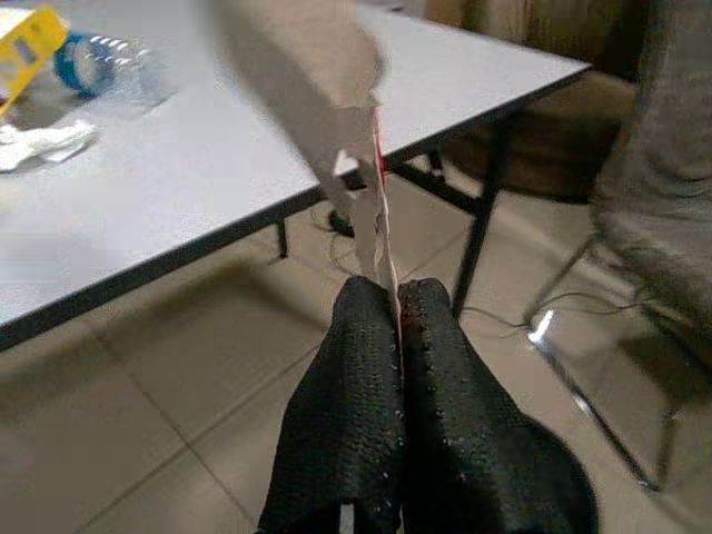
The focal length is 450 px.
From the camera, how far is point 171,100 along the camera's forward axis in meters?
0.421

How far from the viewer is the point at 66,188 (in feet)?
1.008

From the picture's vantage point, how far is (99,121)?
1.260 ft

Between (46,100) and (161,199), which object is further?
(46,100)

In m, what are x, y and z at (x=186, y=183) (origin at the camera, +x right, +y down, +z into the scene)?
(-0.123, -0.058, 0.319)

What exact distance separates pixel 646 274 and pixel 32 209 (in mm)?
903

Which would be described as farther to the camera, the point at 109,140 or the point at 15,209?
the point at 109,140

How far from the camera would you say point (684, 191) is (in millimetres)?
896

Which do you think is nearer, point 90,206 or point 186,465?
point 90,206

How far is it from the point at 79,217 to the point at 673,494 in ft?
3.622

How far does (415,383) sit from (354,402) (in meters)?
0.012

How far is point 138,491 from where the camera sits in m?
0.838

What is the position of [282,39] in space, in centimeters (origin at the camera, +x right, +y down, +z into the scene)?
(-1.8, -5.3, 10.6)

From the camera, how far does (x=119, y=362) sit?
40.61 inches

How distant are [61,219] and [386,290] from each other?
0.271 meters

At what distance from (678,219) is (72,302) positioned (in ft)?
3.245

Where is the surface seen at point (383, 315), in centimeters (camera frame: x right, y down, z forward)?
(0.4, 0.9, 8.0)

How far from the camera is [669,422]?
39.41 inches

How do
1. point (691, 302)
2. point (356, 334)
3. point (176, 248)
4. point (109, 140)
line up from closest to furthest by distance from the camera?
point (356, 334)
point (176, 248)
point (109, 140)
point (691, 302)

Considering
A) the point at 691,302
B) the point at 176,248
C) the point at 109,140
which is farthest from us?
the point at 691,302

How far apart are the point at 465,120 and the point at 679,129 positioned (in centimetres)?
63.9

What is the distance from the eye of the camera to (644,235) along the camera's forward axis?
828 mm

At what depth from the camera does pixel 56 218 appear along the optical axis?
281 mm
